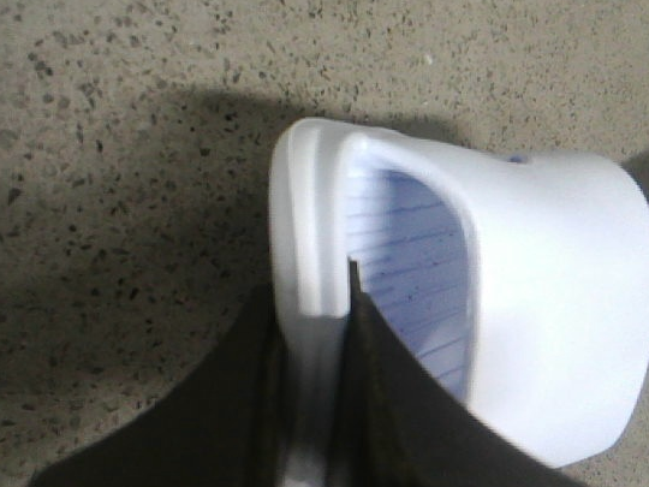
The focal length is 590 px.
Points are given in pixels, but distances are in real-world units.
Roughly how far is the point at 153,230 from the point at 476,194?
0.08 meters

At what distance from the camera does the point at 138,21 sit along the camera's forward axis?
142 millimetres

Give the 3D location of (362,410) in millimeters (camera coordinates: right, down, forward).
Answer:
(5, 22, 82)

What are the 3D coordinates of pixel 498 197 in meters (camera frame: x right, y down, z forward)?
(0.046, -0.012, 0.156)

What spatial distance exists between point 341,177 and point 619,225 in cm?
11.3

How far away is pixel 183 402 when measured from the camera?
0.07 metres

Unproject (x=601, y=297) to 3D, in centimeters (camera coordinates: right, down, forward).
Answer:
(8.3, 1.6, 18.1)

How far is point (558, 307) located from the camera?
169 millimetres

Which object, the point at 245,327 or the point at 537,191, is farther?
the point at 537,191

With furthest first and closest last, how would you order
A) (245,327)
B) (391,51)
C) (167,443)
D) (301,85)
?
(391,51)
(301,85)
(245,327)
(167,443)

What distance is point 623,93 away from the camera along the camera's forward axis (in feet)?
1.07

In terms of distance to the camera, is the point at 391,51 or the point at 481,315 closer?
the point at 481,315

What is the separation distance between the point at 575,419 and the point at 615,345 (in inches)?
1.05

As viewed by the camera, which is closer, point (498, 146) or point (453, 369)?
point (453, 369)

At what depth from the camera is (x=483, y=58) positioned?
23.9cm

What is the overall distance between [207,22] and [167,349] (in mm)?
86

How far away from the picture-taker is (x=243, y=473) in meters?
0.06

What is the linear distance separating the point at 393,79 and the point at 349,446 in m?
0.14

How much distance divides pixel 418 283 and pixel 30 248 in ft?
0.32

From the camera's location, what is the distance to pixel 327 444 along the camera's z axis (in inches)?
4.21

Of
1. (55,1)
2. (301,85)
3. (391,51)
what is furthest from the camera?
(391,51)

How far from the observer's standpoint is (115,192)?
14.0 cm

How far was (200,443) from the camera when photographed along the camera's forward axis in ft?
0.22
